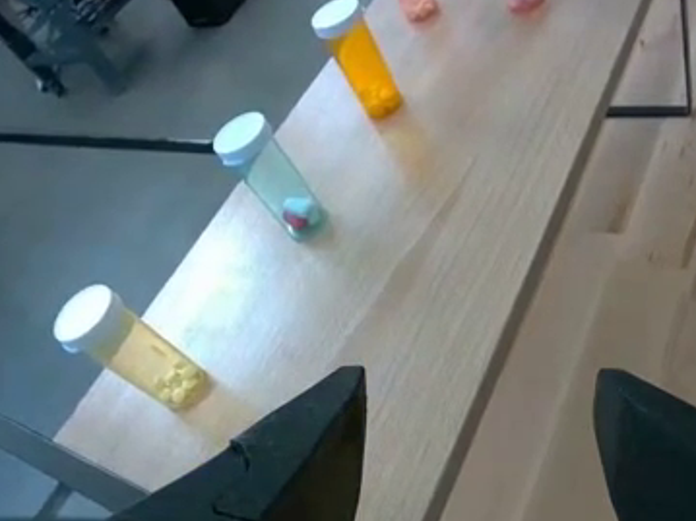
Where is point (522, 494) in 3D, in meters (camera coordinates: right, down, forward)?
(0.096, 0.129, 0.330)

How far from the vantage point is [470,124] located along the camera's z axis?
1.038ft

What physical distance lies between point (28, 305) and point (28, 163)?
1.138m

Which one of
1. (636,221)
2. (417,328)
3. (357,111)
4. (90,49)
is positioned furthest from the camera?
(90,49)

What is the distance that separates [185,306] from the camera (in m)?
0.328

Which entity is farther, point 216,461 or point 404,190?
point 404,190

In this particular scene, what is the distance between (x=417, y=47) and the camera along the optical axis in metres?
0.385

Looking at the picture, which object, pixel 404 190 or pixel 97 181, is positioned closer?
pixel 404 190

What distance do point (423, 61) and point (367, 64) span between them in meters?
0.051

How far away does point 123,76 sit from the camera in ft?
11.547

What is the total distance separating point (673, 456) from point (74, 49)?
3873 millimetres

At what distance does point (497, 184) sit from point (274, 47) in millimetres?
2817

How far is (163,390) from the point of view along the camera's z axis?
27.7 centimetres

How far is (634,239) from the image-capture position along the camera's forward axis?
39.8 centimetres

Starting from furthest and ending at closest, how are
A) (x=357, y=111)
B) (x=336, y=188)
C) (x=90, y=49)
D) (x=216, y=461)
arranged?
(x=90, y=49) → (x=357, y=111) → (x=336, y=188) → (x=216, y=461)

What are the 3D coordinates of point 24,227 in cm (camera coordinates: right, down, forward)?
(-136.3, -13.5, 288.5)

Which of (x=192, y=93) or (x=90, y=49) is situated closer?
(x=192, y=93)

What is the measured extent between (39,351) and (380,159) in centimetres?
219.7

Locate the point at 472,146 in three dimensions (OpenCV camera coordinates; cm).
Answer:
(6.1, -5.6, 30.5)

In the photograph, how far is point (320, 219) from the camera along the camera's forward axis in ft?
1.057

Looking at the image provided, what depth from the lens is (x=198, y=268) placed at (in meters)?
0.344

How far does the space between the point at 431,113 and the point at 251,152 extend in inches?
4.14

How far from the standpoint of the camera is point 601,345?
0.363 metres
